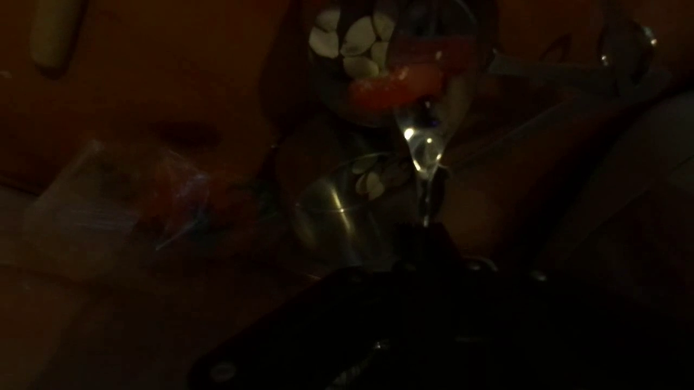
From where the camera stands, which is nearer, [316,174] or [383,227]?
[316,174]

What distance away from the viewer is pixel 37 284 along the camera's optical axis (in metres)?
0.20

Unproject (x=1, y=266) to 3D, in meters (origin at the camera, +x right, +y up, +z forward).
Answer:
(-0.172, -0.034, 0.197)

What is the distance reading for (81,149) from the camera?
18.9 cm

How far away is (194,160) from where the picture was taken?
0.675 feet

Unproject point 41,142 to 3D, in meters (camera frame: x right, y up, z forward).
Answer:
(-0.141, 0.025, 0.183)

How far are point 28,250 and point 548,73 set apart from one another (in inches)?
10.15

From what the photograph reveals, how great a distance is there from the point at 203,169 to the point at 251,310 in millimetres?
118

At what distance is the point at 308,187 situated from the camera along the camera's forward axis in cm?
17.3

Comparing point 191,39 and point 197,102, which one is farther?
point 197,102

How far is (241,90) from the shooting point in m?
0.18

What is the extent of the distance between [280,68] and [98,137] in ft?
0.30

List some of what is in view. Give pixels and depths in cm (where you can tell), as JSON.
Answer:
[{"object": "shiny spoon", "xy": [426, 146], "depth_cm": 14.0}, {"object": "bowl", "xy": [339, 103]}, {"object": "clear plastic bag", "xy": [108, 211]}]

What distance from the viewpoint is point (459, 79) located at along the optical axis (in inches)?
5.27

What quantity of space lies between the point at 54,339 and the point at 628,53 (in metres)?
0.29

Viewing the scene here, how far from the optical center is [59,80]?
6.36 inches

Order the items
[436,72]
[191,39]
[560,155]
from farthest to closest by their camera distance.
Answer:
[560,155] → [191,39] → [436,72]

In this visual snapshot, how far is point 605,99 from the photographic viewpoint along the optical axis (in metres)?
0.18
